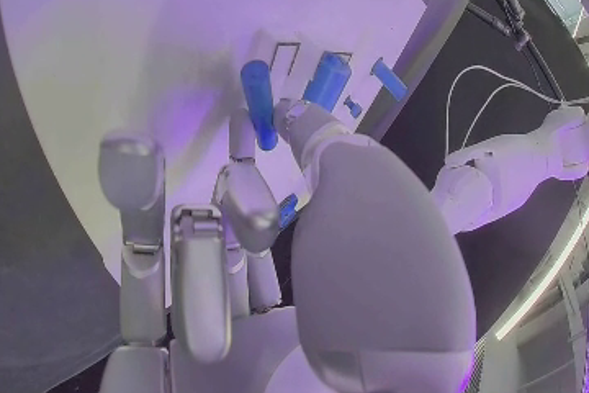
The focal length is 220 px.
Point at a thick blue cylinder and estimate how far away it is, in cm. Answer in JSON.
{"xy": [332, 71], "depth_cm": 13.3}
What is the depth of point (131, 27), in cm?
6.2
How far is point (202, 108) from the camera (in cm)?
11.4
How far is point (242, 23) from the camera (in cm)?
9.6
